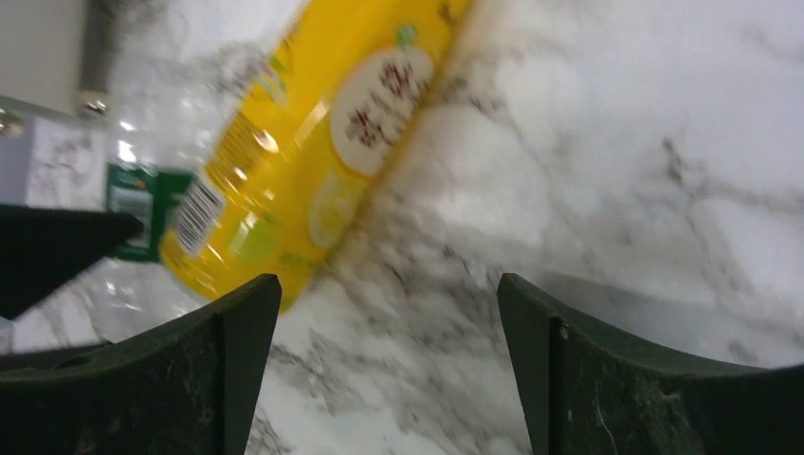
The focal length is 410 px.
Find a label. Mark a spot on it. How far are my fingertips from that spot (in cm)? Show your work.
Where the fingertips would meet: pixel (386, 281), depth ≈ 14.9 cm
Label: pixel (143, 191), depth ≈ 23.1 cm
Forward = object depth - fingertip depth = 23.1 - 14.9 = 8.2 cm
Right of the fingertips ≈ -14.2 cm
Down from the fingertips ≈ -4.0 cm
Straight-line distance = √(forward² + right² + down²) = √(8.2² + (-14.2)² + (-4.0)²) = 16.9 cm
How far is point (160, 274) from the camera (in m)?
0.325
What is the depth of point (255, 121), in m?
0.156
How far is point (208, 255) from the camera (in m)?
0.166
